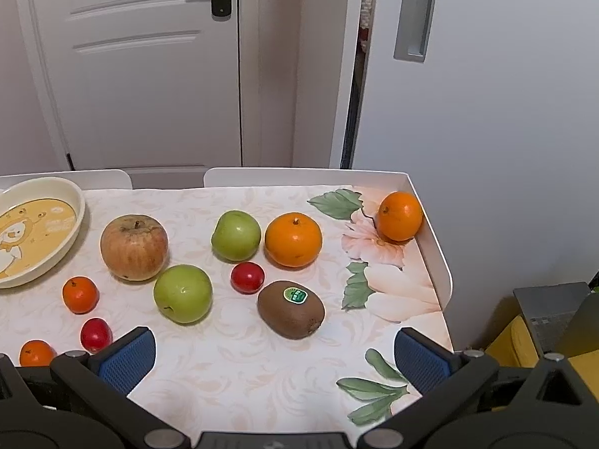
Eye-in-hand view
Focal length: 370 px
Does the kiwi span less than 1.9 inches in width? True or false?
false
In image coordinates, is the kiwi located right or left of the laptop?
left
Which side of the plate at 22,232 is the laptop on in the image, left or right?
right
